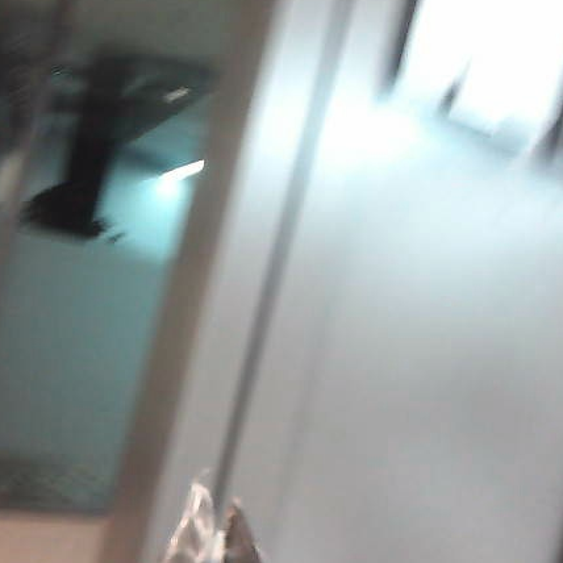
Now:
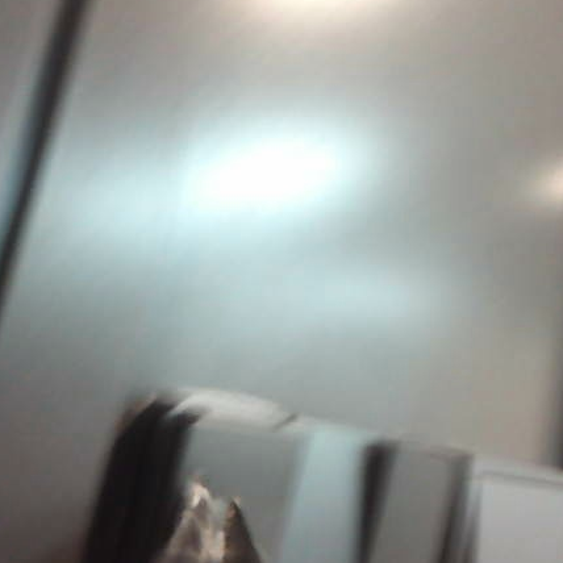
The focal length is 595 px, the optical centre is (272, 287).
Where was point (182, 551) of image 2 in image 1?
on the gripper
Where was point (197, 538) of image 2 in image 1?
on the gripper
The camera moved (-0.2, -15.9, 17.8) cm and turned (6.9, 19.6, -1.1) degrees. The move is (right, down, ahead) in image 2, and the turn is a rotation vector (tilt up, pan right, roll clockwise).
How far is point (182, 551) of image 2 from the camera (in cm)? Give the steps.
Same point in image 1: it moves with the camera, so can't triangulate
Depth ≈ 8.2 cm
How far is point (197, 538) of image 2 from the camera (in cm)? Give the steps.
Same point in image 1: it moves with the camera, so can't triangulate
Depth ≈ 8.5 cm
